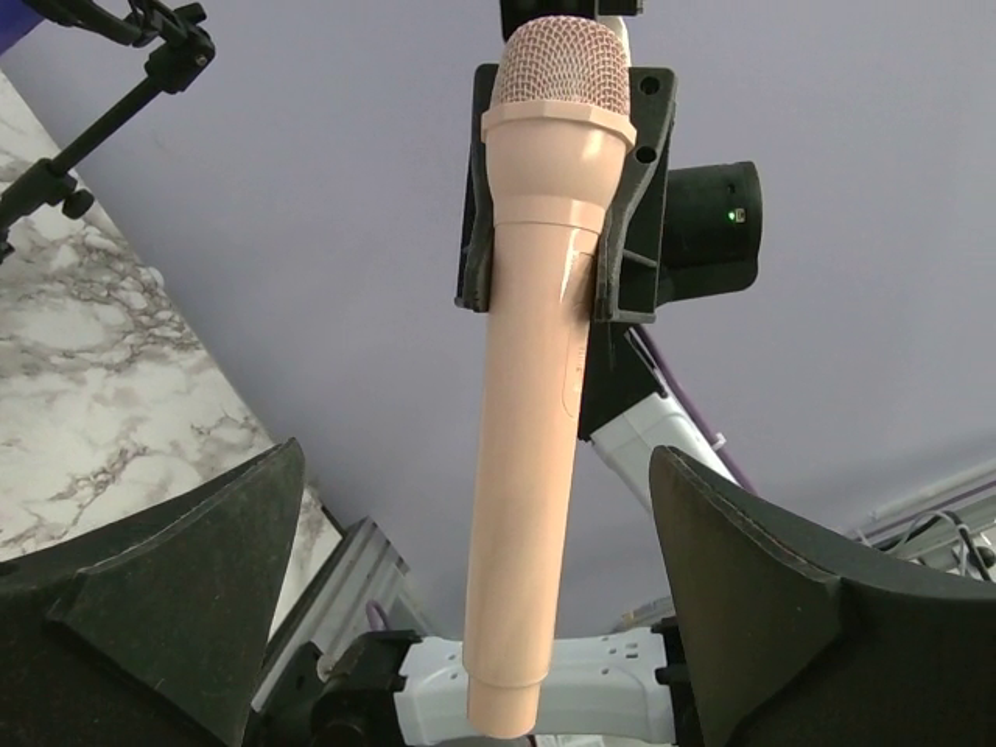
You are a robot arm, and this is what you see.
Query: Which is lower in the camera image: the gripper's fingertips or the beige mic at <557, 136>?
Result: the gripper's fingertips
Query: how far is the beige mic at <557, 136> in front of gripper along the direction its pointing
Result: 3.5 in
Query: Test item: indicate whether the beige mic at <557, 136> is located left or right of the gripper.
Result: right
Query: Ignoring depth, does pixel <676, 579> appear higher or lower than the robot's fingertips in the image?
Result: lower
